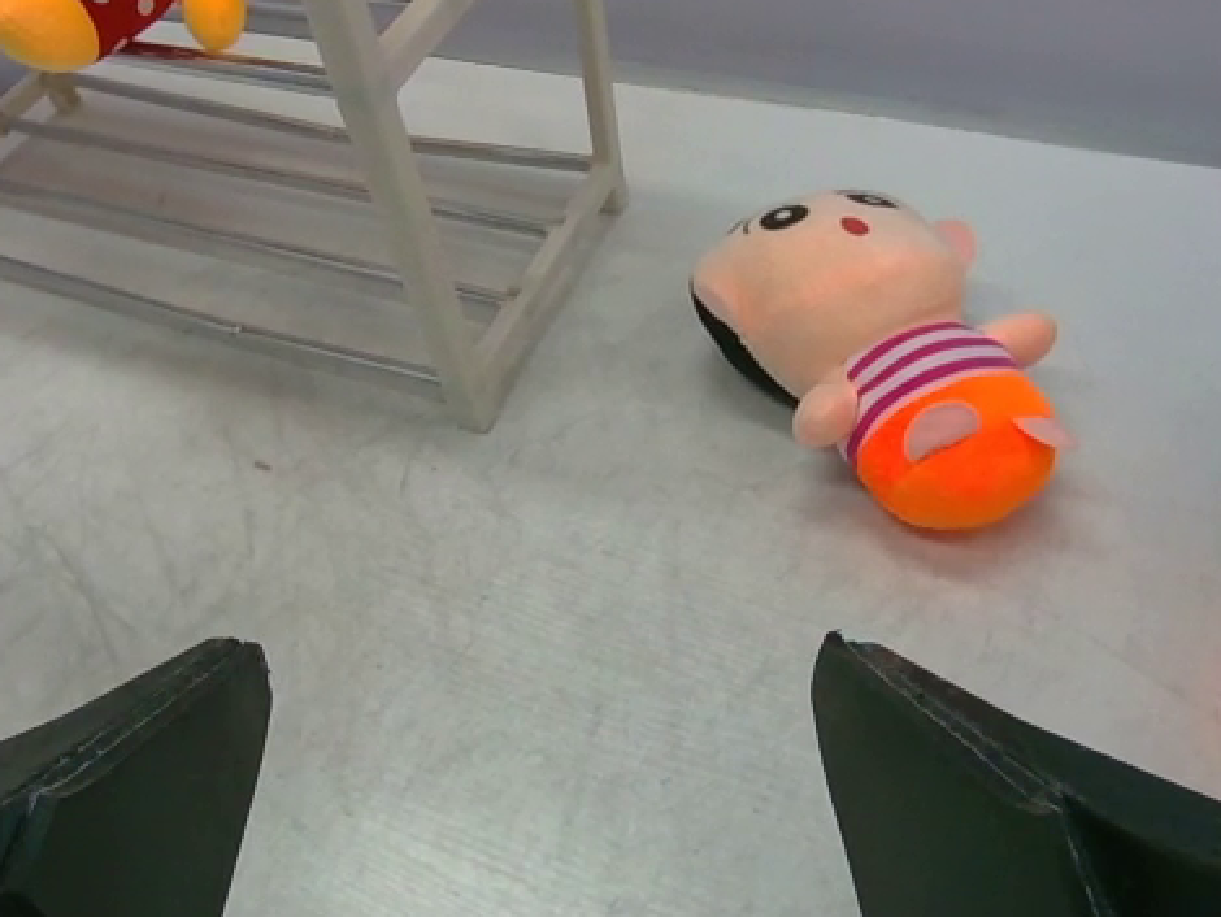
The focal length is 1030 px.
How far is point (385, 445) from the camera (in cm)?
51.7
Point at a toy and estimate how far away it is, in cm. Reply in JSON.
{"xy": [832, 294], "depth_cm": 41.9}
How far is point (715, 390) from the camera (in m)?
0.51
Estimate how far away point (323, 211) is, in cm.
63.0
